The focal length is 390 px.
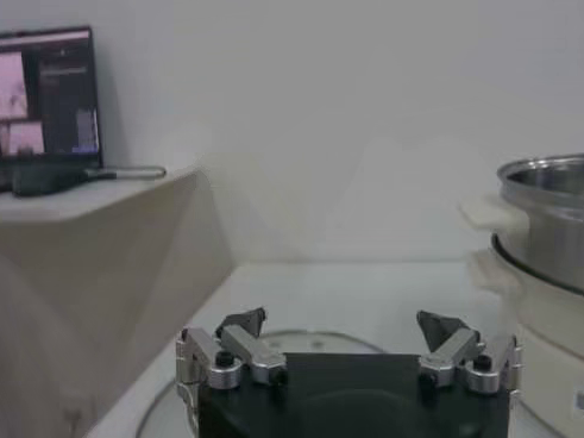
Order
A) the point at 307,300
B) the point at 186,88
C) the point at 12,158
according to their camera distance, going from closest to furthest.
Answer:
the point at 307,300, the point at 186,88, the point at 12,158

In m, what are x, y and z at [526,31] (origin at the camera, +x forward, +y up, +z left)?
(0.603, 0.306, -0.383)

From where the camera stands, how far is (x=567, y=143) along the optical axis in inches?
24.50

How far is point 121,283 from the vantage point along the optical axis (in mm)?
894

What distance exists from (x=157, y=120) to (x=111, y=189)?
270 mm

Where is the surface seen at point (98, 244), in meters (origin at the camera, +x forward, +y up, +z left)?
(0.885, -0.055, 0.417)

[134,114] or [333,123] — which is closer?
[333,123]

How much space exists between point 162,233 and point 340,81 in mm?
474

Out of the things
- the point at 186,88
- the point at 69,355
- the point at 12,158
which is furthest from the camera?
the point at 69,355

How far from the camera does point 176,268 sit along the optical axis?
0.852 m

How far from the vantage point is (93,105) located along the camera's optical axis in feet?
2.538

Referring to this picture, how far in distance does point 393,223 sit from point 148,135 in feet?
1.674

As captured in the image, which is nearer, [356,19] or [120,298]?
[356,19]

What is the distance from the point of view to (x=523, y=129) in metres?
0.634

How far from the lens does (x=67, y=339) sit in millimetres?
970

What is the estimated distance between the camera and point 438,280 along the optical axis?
0.628 m

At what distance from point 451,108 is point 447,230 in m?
0.216

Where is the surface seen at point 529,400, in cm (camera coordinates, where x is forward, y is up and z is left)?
(34.0, -16.8, -22.0)

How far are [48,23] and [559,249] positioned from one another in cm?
94.4

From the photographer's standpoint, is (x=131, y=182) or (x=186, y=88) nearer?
(x=131, y=182)

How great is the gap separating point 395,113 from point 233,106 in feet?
0.984

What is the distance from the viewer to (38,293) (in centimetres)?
95.6

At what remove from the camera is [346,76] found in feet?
2.250
